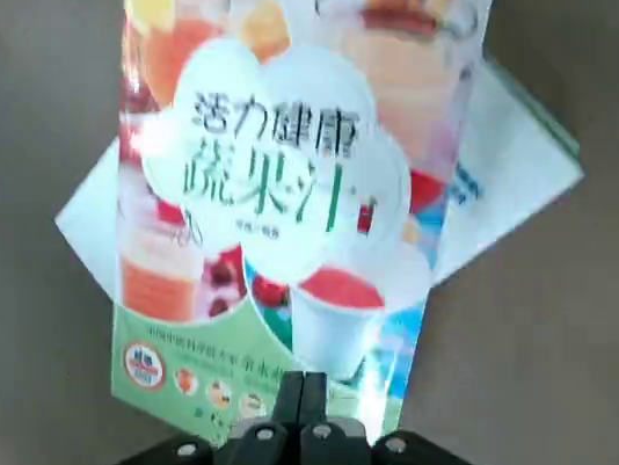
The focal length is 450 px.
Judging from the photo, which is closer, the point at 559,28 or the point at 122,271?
the point at 559,28

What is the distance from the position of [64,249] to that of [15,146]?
0.278ft

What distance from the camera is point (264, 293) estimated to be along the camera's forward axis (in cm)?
22.2

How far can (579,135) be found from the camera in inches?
8.30

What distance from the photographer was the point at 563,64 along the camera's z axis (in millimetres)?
208

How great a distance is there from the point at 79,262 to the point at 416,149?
0.27 metres

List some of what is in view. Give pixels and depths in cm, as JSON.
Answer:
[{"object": "book", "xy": [271, 197], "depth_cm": 21.1}]

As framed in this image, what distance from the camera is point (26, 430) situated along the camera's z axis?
1.299 ft

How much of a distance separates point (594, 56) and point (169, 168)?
0.694 feet

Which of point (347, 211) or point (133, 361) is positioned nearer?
point (347, 211)

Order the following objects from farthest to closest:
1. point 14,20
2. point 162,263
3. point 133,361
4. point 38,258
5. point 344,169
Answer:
point 38,258
point 14,20
point 133,361
point 162,263
point 344,169

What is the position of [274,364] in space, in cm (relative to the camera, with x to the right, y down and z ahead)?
(-1.8, 6.7, 22.8)

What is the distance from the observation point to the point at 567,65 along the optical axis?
208 millimetres

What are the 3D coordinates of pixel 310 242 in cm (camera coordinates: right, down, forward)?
(0.1, 0.5, 20.8)

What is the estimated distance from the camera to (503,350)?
0.24m

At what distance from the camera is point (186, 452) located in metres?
0.10

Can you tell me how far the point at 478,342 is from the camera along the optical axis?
9.69 inches

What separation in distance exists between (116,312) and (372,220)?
0.529 feet
